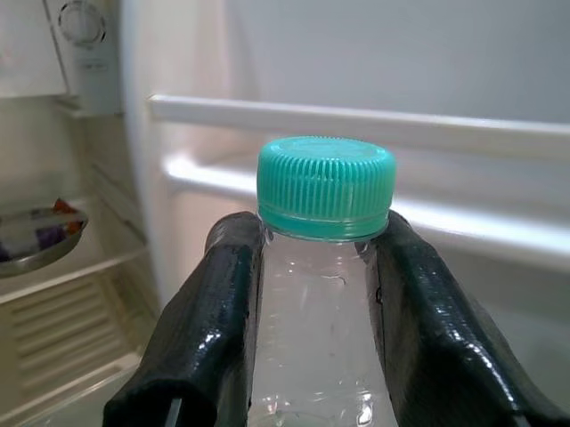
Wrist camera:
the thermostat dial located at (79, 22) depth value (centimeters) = 33.8
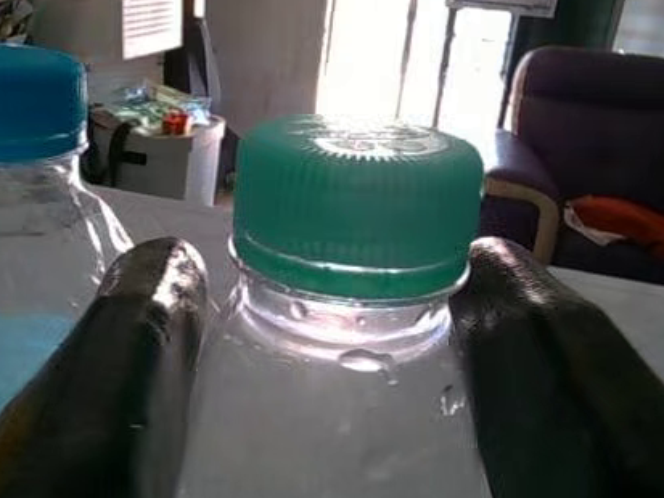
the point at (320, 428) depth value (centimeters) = 9.3
